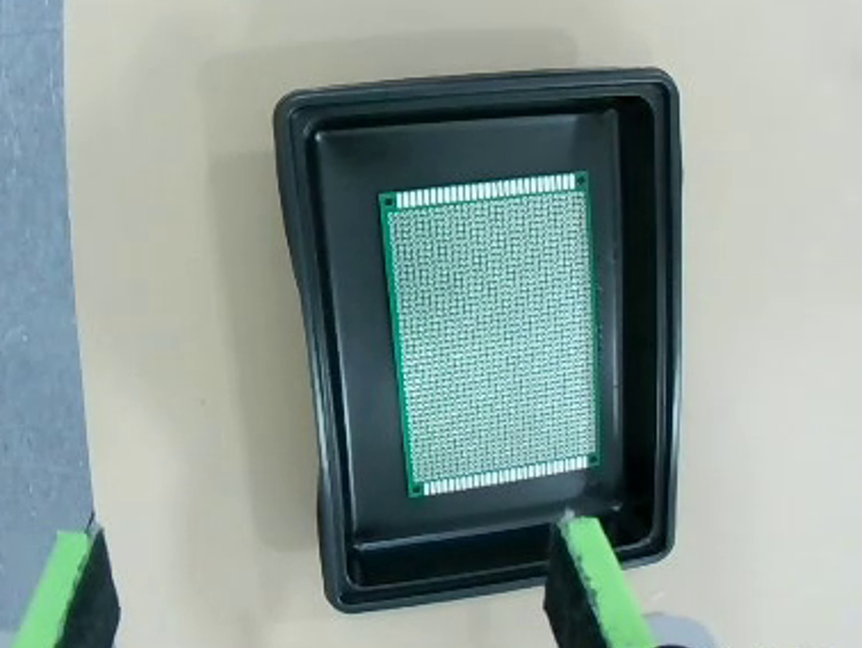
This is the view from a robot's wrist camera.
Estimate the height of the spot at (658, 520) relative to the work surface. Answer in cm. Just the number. 3.1
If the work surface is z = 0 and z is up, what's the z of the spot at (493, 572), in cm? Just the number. 2.9
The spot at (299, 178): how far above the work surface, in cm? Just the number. 3.4
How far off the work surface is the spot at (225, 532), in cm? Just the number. 0.0
